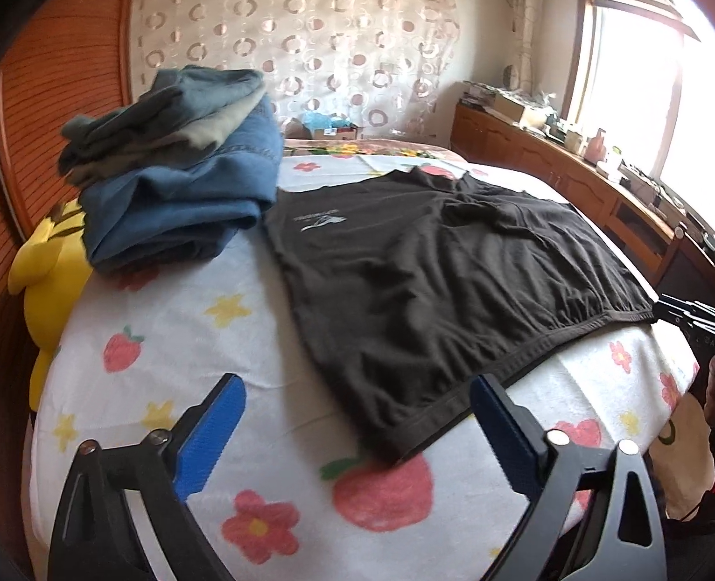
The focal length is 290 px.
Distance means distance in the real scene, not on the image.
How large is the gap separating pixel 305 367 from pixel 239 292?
76 mm

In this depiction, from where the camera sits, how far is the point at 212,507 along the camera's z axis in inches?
3.55

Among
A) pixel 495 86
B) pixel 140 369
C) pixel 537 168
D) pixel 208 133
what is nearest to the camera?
pixel 140 369

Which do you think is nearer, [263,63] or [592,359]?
[592,359]

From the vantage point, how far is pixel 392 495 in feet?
0.35

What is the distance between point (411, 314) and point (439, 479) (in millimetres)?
93

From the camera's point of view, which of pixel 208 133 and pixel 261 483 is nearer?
pixel 261 483

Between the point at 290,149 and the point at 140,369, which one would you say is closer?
the point at 140,369

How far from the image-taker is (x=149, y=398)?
0.12 m

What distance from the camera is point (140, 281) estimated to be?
0.611ft

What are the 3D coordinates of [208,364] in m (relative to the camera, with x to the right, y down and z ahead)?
(-0.085, 0.041, 0.145)

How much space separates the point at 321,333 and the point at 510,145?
1.92m

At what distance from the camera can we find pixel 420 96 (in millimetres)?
1765

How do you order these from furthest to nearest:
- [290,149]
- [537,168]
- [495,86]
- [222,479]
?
[495,86], [537,168], [290,149], [222,479]

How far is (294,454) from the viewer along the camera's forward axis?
4.59 inches

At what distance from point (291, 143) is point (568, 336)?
1.36m

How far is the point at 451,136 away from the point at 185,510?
100.56 inches

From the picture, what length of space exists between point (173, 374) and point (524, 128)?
2004mm

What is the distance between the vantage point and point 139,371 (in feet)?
0.44

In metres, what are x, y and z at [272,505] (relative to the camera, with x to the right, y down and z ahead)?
(-0.037, 0.094, 0.097)

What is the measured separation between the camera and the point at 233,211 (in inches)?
6.90

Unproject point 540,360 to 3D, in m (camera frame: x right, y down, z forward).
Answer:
(0.121, 0.045, 0.160)

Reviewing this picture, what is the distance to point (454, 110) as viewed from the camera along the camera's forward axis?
1.92m
